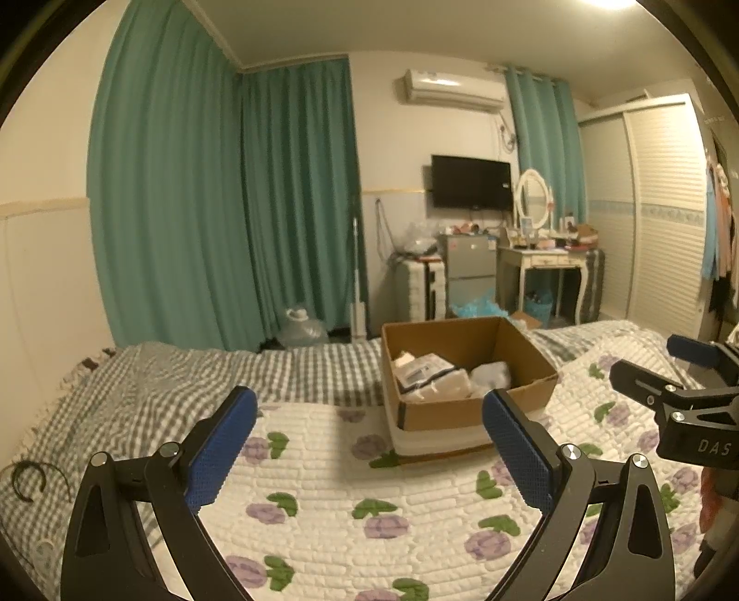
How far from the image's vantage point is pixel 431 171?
6.530 feet

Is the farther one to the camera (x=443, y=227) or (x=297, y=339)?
(x=443, y=227)

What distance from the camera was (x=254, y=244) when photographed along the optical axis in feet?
6.656

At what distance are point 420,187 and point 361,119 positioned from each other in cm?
72.9

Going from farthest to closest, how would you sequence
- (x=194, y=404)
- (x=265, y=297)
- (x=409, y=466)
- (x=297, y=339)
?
(x=265, y=297) > (x=297, y=339) > (x=194, y=404) > (x=409, y=466)

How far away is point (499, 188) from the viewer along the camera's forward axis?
1.985m

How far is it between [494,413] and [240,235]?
212.0 centimetres

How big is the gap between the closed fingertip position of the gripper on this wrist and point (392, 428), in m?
0.220

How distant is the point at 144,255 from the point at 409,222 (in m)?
1.783

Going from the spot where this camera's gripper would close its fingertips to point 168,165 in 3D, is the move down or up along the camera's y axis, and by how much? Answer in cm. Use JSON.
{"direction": "up", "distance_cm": 70.5}

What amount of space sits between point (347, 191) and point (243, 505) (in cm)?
216.2

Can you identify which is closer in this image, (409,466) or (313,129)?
(409,466)

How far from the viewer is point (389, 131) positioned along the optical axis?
1.890 m

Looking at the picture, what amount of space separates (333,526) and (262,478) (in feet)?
0.383

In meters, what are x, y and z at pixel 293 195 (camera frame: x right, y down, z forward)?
(-0.563, -0.889, 2.010)

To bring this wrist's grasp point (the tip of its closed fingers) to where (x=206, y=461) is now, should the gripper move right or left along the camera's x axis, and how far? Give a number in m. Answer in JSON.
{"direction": "left", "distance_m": 0.047}

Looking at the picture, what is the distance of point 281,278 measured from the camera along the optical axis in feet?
7.172

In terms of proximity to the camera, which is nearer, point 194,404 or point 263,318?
point 194,404

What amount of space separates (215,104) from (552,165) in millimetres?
2736

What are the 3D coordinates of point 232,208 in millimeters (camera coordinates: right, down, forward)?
(-938, -718, 1736)

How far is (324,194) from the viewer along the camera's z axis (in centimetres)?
206.6

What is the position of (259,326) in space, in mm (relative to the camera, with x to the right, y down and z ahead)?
(-846, 118, 2135)

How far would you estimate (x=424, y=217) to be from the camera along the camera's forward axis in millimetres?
2083

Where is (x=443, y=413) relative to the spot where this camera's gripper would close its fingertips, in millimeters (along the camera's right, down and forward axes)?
(81, 73, 152)

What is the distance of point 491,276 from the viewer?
1.883 metres

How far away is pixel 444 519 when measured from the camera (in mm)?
245

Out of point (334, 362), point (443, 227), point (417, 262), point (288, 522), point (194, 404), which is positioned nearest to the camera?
point (288, 522)
